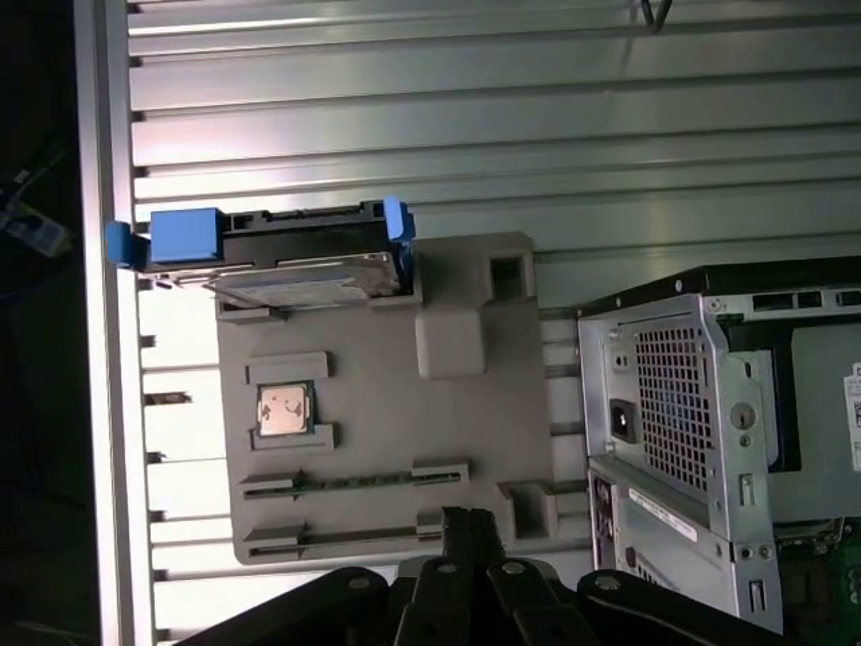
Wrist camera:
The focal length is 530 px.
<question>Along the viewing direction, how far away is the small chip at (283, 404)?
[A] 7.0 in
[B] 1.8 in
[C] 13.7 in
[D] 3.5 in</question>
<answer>C</answer>
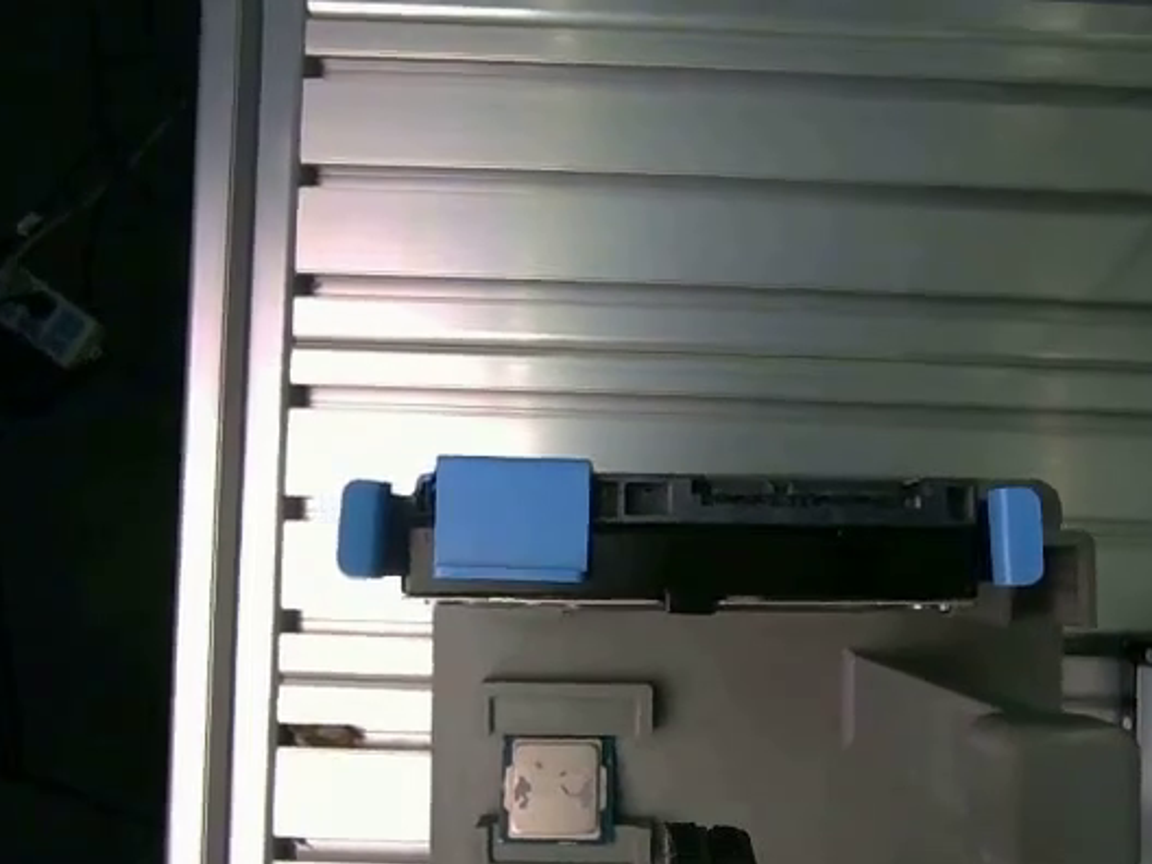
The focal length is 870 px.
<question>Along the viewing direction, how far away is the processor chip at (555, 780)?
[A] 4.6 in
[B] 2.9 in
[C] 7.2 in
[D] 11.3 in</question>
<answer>D</answer>
